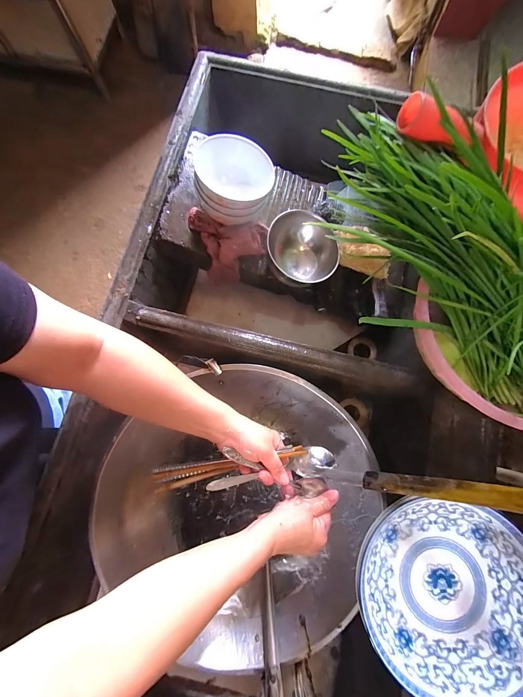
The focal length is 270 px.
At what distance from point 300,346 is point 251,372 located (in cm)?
8.4

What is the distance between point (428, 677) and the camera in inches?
11.47

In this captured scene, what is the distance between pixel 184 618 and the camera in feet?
0.88

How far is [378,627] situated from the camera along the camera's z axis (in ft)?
0.99

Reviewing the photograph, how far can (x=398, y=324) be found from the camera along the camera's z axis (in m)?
0.31

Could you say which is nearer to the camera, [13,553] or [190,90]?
[13,553]

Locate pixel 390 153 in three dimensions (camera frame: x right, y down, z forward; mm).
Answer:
(146, -221, 312)

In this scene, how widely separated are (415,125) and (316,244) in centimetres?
17.7

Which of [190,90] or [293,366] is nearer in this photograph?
[293,366]

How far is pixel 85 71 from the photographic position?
1337 millimetres

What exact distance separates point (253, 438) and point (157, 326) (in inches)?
8.50

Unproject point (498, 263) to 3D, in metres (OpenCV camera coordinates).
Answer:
(0.263, -0.094, 0.306)

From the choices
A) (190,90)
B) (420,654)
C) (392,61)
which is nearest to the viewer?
(420,654)

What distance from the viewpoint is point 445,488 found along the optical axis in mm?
281

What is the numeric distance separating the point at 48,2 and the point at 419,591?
2559mm

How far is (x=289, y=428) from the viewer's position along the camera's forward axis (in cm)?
48.0

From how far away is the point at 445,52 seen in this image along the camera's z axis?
4.621ft

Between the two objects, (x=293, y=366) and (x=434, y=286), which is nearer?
(x=434, y=286)

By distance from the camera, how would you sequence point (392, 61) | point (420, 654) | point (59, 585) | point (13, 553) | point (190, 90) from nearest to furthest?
1. point (13, 553)
2. point (420, 654)
3. point (59, 585)
4. point (190, 90)
5. point (392, 61)

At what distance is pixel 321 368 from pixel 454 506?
0.23 meters

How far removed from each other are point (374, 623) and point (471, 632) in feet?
0.37

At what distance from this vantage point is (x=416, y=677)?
0.947 feet

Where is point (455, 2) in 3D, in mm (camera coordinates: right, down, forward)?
(862, -1538, 1222)
